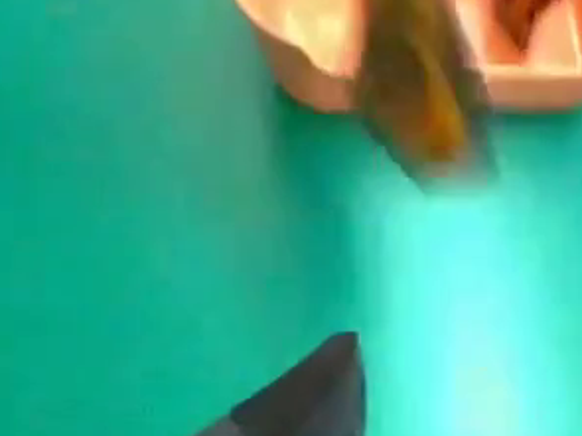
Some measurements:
- What's the depth to point (555, 129)?
- roughly 34.1 cm
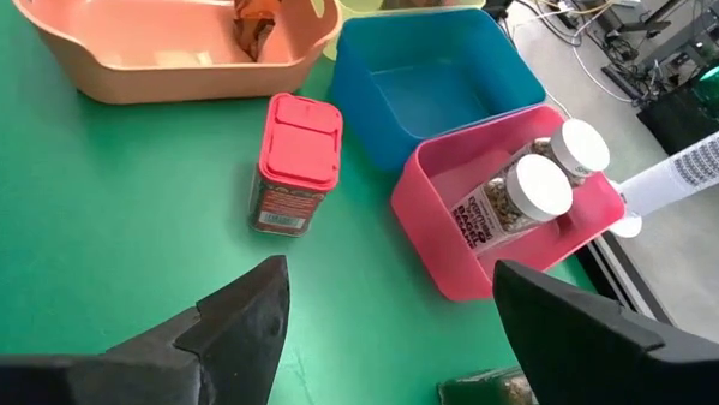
- What's the depth to the red-lidded tin at (292, 160)?
- roughly 23.0 cm
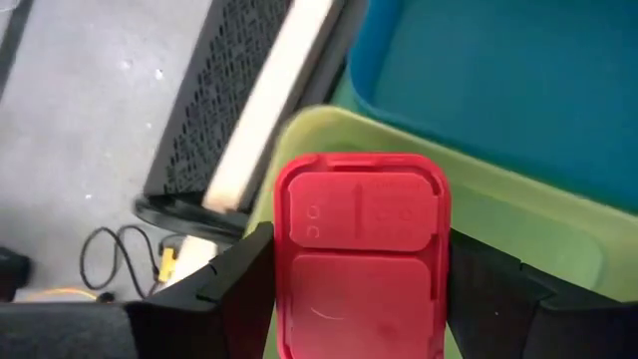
- What's the depth to point (304, 338)?
- roughly 8.8 cm
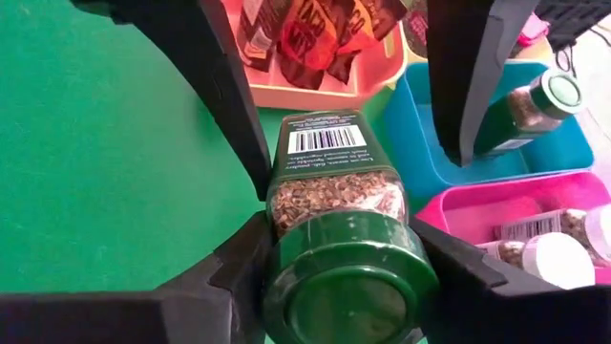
- What's the depth to point (166, 200)?
- roughly 27.7 cm
